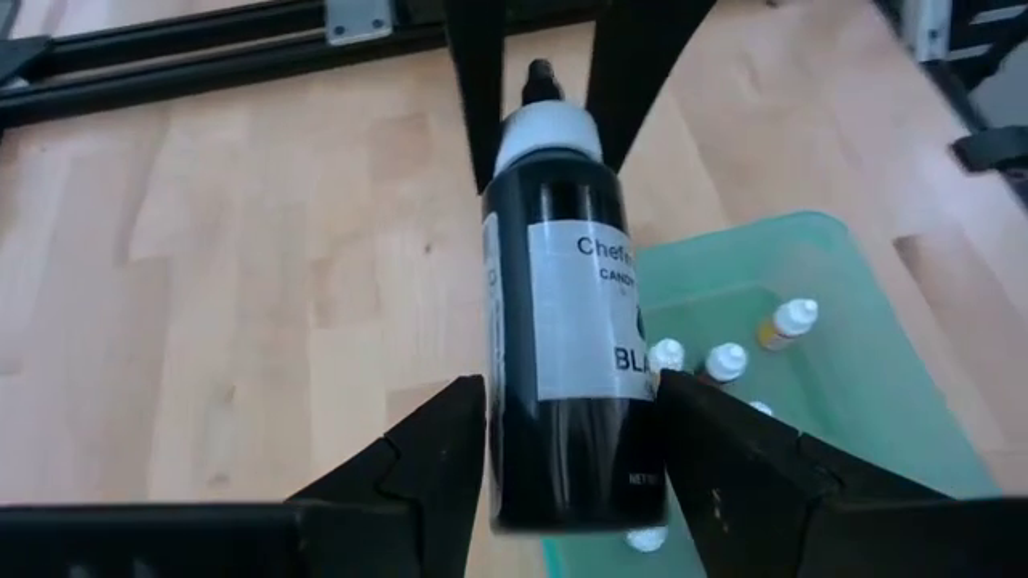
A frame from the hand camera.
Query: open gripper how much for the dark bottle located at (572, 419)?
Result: 3.1cm
